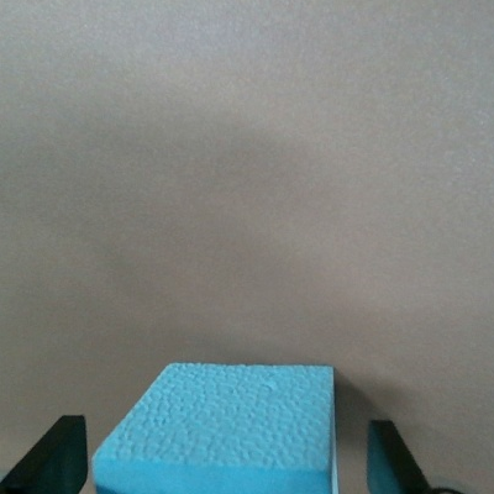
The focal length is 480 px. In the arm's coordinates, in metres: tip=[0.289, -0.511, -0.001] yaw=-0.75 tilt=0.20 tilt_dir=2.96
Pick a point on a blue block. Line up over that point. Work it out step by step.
Blue block: at (230, 419)
Where the gripper would land: (232, 431)
Gap right in the picture ≈ 0.009 m
Gap up in the picture ≈ 0.026 m
Picture right, in the arm's axes = (cos(yaw), sin(yaw)) = (cos(-0.75), sin(-0.75)) = (0.732, -0.682)
Picture up, in the arm's axes = (-sin(yaw), cos(yaw)) = (0.682, 0.732)
Move = gap right × picture right + gap up × picture up = 0.009 × (0.732, -0.682) + 0.026 × (0.682, 0.732) = (0.024, 0.013) m
New position = tip + move = (0.289, -0.511) + (0.024, 0.013) = (0.313, -0.498) m
Distance to move = √(0.024² + 0.013²) = 0.027 m
Lined up already (within 0.02 m)? 0.027 ≥ 0.02, so no
